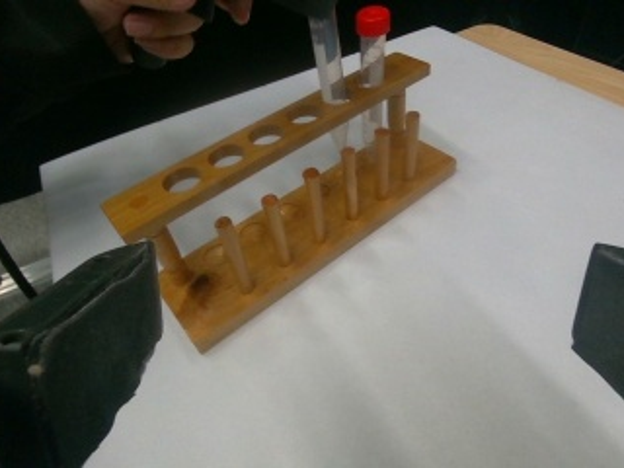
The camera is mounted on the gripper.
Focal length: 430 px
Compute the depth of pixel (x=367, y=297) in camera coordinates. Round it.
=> 27 cm
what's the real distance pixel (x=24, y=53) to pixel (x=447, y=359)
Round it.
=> 31 cm
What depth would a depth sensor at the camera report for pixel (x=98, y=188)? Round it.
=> 39 cm
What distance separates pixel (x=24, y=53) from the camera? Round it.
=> 26 cm
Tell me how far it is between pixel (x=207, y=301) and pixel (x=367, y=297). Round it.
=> 10 cm
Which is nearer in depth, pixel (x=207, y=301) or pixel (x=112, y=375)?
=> pixel (x=112, y=375)
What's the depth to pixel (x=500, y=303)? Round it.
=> 26 cm
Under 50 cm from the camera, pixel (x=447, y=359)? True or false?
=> true
